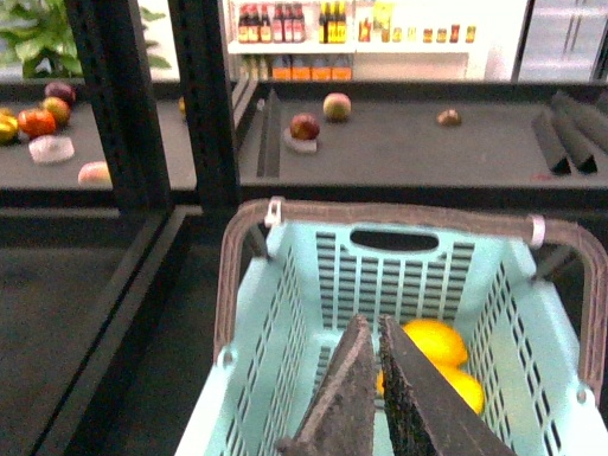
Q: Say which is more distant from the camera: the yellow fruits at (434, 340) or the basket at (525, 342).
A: The yellow fruits
